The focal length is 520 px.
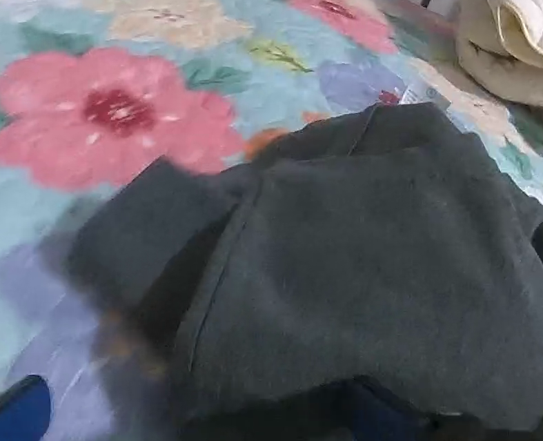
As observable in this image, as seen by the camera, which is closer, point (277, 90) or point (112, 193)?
point (112, 193)

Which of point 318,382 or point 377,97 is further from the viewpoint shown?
point 377,97

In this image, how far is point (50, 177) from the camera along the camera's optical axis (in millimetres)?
238

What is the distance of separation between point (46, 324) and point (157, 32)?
0.28m

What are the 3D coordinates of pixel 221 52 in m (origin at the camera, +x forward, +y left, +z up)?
(0.394, 0.037, 0.135)

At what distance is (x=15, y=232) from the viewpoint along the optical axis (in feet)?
0.68

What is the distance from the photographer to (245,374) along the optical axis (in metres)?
0.14

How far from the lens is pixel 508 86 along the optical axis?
22.24 inches

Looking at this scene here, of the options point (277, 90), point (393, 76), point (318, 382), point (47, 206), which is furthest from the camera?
point (393, 76)

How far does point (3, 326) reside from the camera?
0.17 metres

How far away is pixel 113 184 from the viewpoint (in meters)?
0.25

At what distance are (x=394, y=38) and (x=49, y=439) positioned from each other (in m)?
0.56

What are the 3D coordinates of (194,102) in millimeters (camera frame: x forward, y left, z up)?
(329, 49, 78)

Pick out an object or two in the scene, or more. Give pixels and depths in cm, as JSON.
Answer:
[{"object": "dark grey garment", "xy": [360, 278], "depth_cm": 16.1}]

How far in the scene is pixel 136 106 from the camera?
30.4 cm

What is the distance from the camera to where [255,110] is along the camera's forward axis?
0.34 metres

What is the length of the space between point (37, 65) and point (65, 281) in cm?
18.1

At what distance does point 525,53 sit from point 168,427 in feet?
1.72
